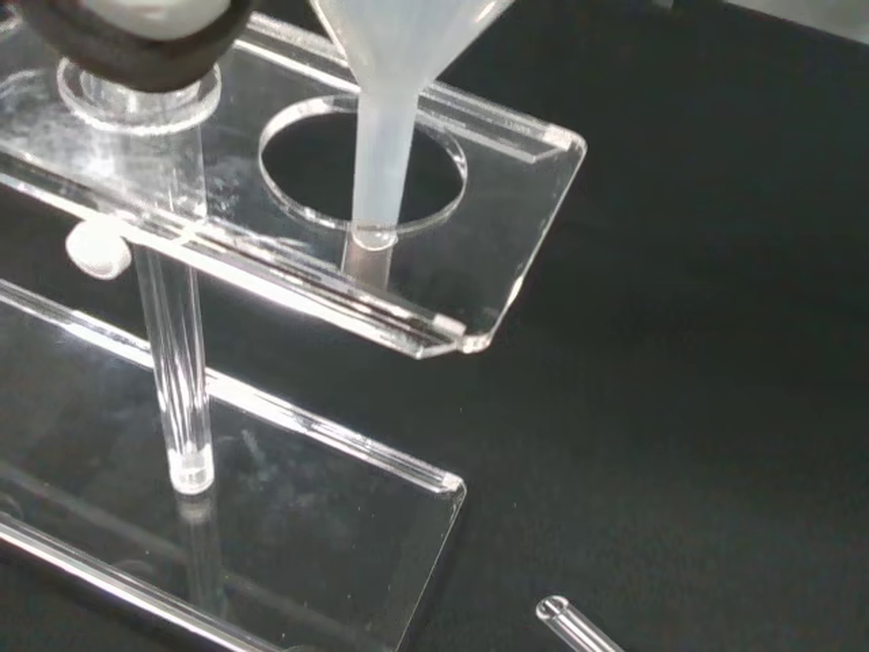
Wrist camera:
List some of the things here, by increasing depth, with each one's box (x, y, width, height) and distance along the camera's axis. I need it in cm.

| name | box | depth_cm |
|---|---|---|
| clear glass tube | [61, 64, 154, 432] | 17.3 |
| clear acrylic rack | [0, 15, 585, 637] | 32.2 |

